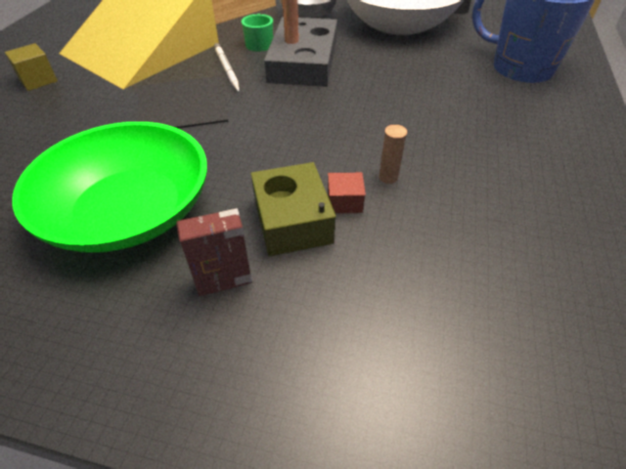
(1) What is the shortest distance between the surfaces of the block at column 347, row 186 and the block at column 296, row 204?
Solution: 0.2 inches
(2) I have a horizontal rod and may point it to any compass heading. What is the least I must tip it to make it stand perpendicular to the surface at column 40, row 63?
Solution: 0°
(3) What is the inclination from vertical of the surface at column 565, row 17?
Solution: 3°
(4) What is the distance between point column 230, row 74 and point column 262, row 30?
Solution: 3.3 inches
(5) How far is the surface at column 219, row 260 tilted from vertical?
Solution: 0°
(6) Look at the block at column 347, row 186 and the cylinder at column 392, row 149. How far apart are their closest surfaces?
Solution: 0.9 inches
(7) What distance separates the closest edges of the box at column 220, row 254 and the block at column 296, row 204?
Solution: 0.7 inches
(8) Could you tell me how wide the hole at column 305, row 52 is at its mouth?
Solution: 1.0 inches
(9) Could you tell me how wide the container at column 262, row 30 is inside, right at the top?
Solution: 1.3 inches
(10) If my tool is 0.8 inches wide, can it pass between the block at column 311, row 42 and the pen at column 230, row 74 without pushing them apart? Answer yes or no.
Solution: yes
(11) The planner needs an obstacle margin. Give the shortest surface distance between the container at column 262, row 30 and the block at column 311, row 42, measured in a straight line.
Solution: 0.3 inches
